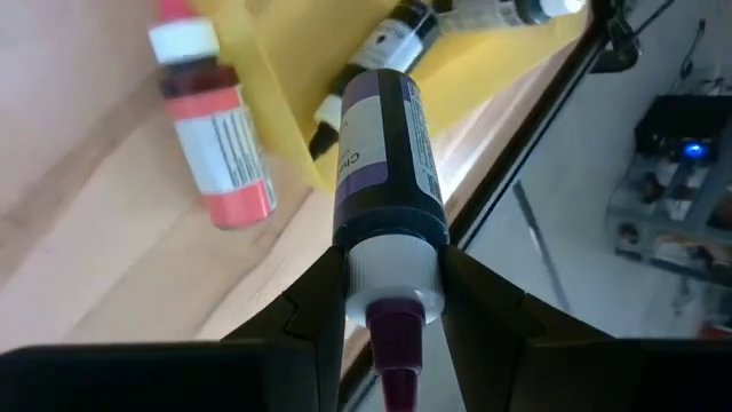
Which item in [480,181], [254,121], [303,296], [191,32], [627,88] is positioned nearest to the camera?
[303,296]

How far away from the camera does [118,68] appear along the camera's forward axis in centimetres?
16.9

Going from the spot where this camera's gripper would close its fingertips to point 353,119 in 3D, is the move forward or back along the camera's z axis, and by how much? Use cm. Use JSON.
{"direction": "forward", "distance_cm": 2.7}

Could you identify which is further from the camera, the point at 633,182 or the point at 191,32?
the point at 633,182

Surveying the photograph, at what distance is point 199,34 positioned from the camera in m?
0.16

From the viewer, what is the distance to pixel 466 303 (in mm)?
80

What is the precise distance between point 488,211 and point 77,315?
30.8 cm

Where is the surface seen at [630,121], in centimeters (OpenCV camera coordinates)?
(196.4, -59.5, 271.4)

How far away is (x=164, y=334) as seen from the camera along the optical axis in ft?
0.68

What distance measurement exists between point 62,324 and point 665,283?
5450mm

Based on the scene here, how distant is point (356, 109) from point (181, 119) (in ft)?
0.27

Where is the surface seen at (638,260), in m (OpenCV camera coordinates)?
(2.287, 0.476, 3.068)

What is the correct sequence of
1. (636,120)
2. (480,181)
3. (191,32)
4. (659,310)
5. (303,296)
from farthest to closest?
(659,310) → (636,120) → (480,181) → (191,32) → (303,296)

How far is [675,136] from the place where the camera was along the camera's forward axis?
2.61 metres

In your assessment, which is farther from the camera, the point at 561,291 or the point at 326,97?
the point at 561,291

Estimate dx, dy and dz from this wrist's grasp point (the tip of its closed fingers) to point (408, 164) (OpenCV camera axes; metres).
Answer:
(0.004, -0.031, 0.007)

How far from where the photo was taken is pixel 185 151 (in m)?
0.17

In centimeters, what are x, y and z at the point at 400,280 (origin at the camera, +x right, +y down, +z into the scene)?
(0.9, 1.9, 8.9)

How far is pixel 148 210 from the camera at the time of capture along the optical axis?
0.19 metres

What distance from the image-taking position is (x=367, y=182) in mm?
111

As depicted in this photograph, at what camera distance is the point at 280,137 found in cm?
19.9

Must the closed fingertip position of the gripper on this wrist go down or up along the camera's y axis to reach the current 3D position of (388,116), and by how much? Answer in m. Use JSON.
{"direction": "up", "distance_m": 0.049}

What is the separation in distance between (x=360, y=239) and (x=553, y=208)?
8.091ft

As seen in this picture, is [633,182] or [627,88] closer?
[627,88]

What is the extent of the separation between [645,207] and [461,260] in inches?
136.77

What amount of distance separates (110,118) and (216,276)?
0.328 feet

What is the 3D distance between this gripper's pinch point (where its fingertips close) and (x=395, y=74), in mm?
81
